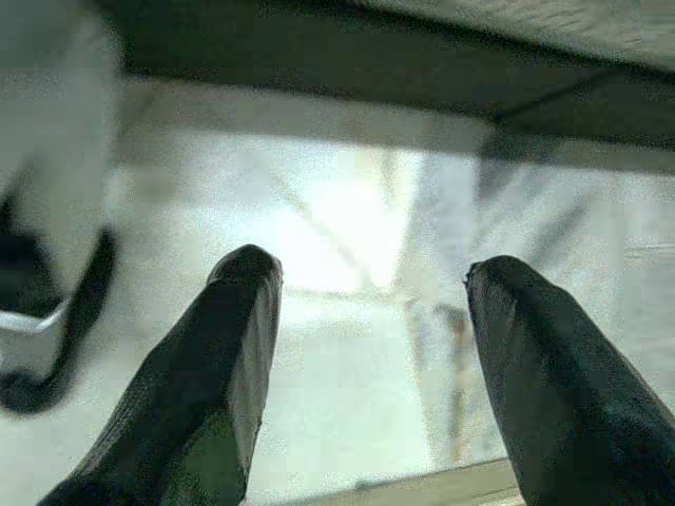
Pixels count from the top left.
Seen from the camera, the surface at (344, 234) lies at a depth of 60 cm.
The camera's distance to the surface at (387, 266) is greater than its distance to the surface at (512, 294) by 54 cm.
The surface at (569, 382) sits 6 cm from the camera.
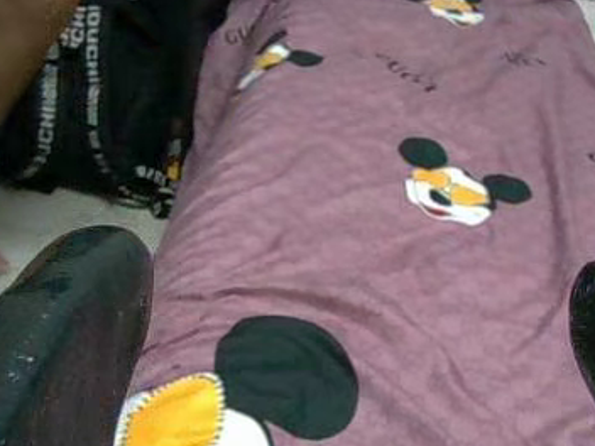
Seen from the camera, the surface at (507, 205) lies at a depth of 65 cm.
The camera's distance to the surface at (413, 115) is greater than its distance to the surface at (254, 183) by 13 cm.
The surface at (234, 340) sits 48 cm from the camera.
